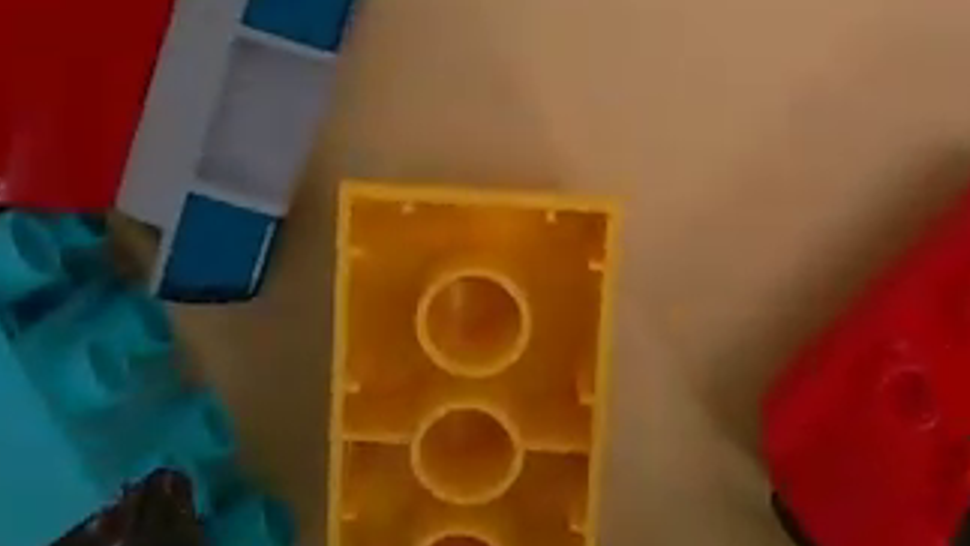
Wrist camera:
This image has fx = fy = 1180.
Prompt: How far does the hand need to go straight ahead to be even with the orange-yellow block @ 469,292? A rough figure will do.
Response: 0.04 metres.

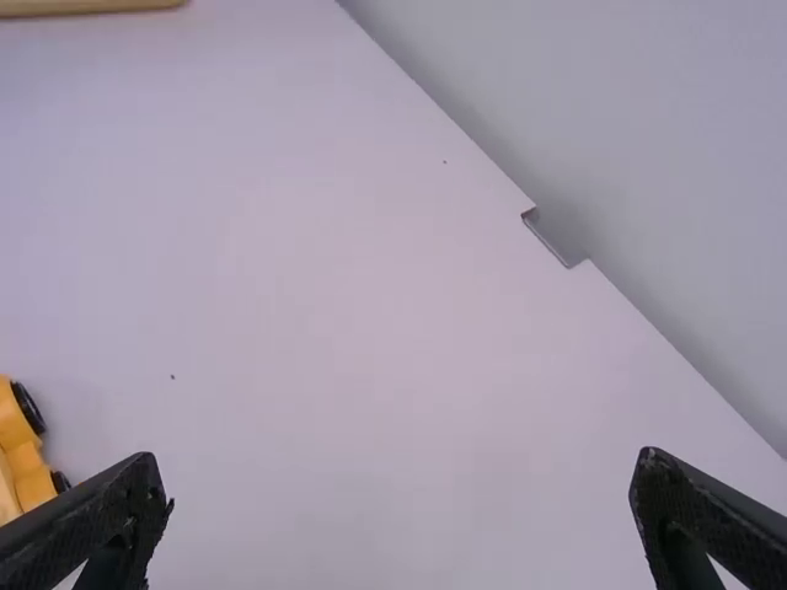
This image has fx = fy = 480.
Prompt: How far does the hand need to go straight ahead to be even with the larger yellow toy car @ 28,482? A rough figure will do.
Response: 0.07 metres.

